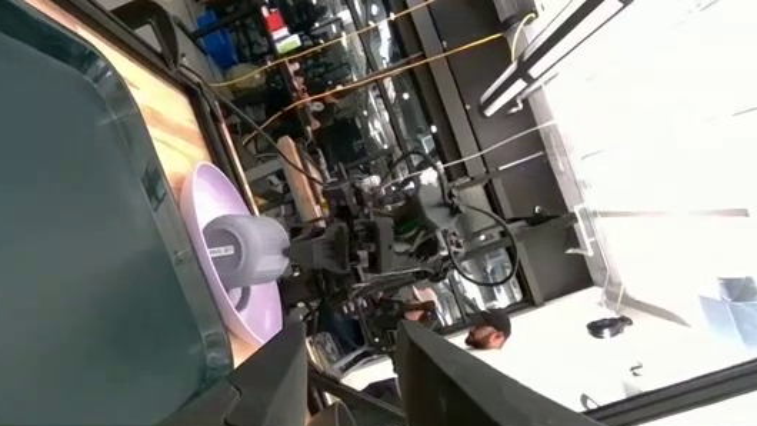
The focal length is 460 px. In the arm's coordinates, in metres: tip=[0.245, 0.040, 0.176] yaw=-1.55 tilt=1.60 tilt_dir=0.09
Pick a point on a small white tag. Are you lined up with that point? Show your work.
Small white tag: pixel (220, 250)
Where the gripper would land if lowered straight down: left of the image
Gap right in the image ≈ 0.036 m
Gap up in the image ≈ 0.412 m
Image right, in the arm's axes = (cos(yaw), sin(yaw)) = (cos(-1.55), sin(-1.55)) = (0.021, -1.000)
Image up, in the arm's axes = (-sin(yaw), cos(yaw)) = (1.000, 0.021)
Move = gap right * image right + gap up * image up = 0.036 * (0.021, -1.000) + 0.412 * (1.000, 0.021) = (0.413, -0.027) m
Goal = tip + move = (0.245, 0.040) + (0.413, -0.027) = (0.658, 0.013) m
Distance to move = sqrt(0.413^2 + (-0.027)^2) = 0.414 m
Lined up (within 0.02 m)? 0.414 >= 0.02, so no
